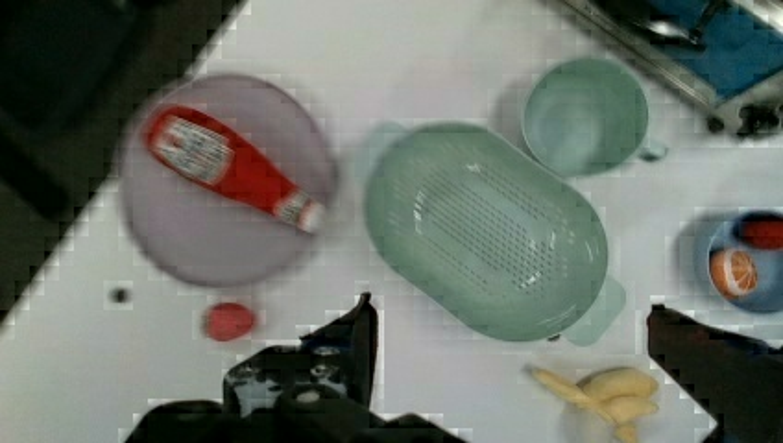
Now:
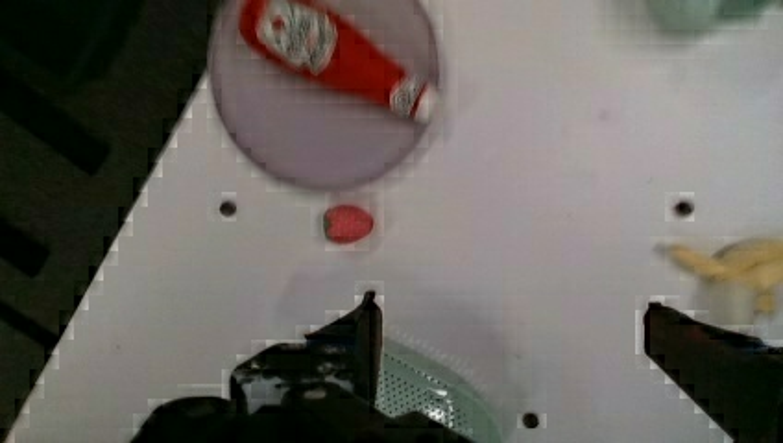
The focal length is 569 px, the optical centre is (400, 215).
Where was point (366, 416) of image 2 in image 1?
on the gripper
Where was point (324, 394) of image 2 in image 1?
on the gripper
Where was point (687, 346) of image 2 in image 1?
on the gripper
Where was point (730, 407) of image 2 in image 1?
on the gripper
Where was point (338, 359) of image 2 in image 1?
on the gripper
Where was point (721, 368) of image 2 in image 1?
on the gripper
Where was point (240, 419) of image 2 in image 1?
on the gripper
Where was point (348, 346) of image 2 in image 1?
on the gripper
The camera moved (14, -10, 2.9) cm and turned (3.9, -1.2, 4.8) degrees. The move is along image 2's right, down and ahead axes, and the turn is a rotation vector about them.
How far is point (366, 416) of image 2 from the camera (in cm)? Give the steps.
Same point in image 1: it moves with the camera, so can't triangulate
Depth by eye ≈ 9.6 cm
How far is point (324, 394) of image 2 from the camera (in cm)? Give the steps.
Same point in image 1: it moves with the camera, so can't triangulate
Depth by eye ≈ 10.0 cm
